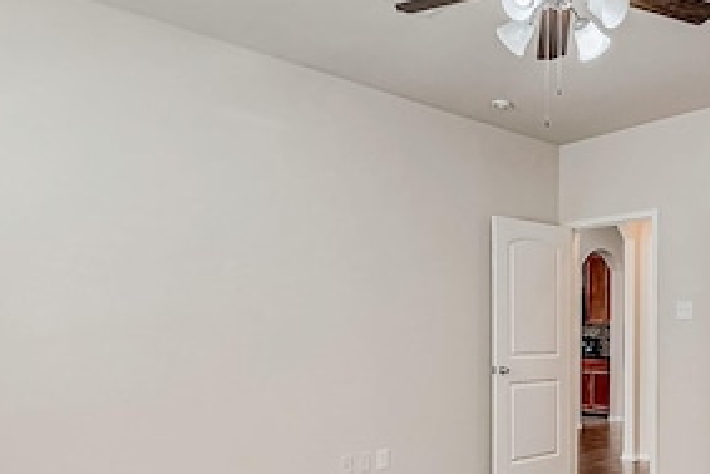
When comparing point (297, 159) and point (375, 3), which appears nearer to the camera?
point (375, 3)

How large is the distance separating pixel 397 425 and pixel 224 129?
7.07ft

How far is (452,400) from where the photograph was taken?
5.03m

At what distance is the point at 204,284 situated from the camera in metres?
4.18

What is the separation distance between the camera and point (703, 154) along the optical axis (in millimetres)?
4790

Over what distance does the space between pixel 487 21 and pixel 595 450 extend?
492 centimetres

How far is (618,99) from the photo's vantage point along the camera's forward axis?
4701 mm

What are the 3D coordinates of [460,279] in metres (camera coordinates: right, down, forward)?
(0.80, 0.32, 5.20)

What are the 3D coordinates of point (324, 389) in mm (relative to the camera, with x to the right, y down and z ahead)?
(-172, 984, 4488)

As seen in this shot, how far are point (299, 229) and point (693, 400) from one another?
300 centimetres

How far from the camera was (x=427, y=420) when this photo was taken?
489 centimetres

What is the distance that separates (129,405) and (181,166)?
1.31 meters

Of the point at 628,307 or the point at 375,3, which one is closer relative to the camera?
the point at 375,3

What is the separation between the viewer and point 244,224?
14.3ft

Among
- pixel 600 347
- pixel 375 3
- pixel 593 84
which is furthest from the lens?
pixel 600 347

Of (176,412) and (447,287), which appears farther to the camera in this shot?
(447,287)

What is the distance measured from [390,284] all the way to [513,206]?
1379mm

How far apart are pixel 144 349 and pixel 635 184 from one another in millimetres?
3663

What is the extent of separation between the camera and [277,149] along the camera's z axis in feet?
14.9

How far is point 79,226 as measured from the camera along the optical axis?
389 centimetres

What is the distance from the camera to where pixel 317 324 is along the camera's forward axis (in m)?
4.52

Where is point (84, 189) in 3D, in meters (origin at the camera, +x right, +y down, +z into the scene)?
(-1.28, -0.19, 3.93)

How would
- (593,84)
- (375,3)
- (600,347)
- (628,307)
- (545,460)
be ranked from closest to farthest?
1. (375,3)
2. (593,84)
3. (545,460)
4. (628,307)
5. (600,347)
